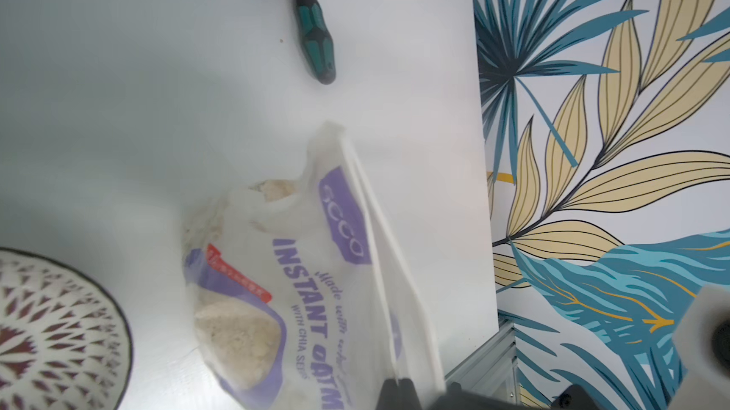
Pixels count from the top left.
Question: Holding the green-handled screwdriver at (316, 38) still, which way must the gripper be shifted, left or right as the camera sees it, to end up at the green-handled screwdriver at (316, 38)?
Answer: left

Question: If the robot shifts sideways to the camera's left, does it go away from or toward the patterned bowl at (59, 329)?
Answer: toward

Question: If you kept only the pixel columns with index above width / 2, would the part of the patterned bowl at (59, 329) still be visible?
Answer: no

